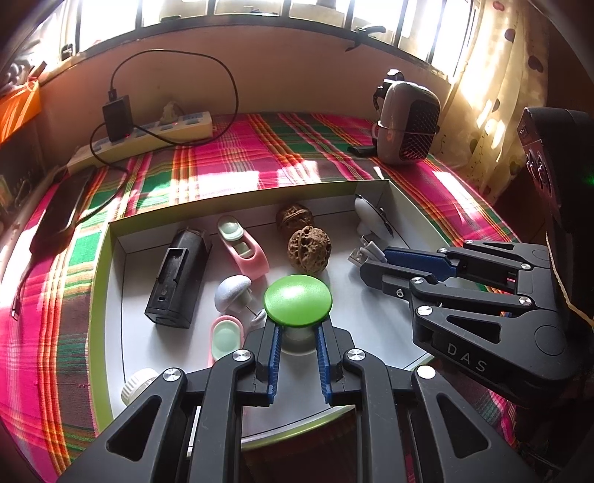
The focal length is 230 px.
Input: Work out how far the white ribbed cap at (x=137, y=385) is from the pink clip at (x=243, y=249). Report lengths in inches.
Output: It comes to 4.0 inches.
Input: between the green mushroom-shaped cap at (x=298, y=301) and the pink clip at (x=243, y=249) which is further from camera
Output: My answer is the pink clip.
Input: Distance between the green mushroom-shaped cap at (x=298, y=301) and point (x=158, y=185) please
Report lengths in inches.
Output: It comes to 8.1 inches.
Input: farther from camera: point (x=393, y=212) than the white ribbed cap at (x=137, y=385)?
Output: Yes.
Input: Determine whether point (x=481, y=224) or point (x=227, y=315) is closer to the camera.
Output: That would be point (x=227, y=315).
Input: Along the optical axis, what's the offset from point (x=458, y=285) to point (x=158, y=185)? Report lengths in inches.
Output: 2.5 inches more distance.
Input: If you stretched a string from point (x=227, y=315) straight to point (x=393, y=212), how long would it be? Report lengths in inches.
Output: Looks like 6.8 inches.
